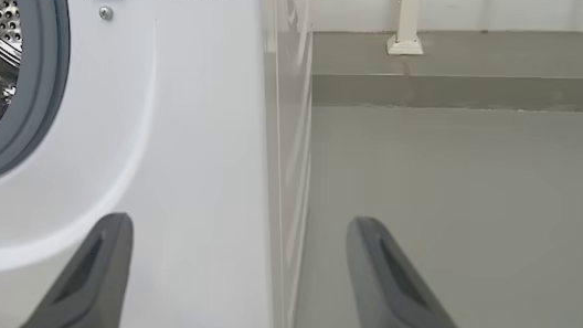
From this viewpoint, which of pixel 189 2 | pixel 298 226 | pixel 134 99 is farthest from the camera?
pixel 298 226

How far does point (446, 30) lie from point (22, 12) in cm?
105.3

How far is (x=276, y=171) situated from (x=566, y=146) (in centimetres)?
76.8

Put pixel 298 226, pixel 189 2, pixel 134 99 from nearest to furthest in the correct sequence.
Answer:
pixel 189 2 < pixel 134 99 < pixel 298 226

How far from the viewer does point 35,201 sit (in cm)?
41.3

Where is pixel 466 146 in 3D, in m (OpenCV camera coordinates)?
(0.305, -0.030, 0.990)

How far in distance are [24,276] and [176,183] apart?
18.0 centimetres

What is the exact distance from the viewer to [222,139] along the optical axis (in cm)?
34.2

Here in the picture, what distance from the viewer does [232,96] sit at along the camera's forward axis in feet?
1.065

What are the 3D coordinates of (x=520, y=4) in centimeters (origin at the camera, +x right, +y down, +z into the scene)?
(47.8, -33.3, 117.8)

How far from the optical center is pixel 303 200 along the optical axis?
2.239 ft

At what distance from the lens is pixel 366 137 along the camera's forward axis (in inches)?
40.50

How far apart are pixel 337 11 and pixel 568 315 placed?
740mm

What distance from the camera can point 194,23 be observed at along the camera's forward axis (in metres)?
0.300

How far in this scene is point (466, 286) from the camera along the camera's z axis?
0.716 meters

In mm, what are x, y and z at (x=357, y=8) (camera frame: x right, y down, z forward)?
(140, -331, 1166)

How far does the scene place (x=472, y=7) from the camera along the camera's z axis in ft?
3.894

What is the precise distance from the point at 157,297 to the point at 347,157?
23.24 inches

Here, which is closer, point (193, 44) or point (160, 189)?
point (193, 44)

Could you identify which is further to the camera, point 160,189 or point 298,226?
point 298,226

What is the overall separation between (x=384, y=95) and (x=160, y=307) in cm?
76.5

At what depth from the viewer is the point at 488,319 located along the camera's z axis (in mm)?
671
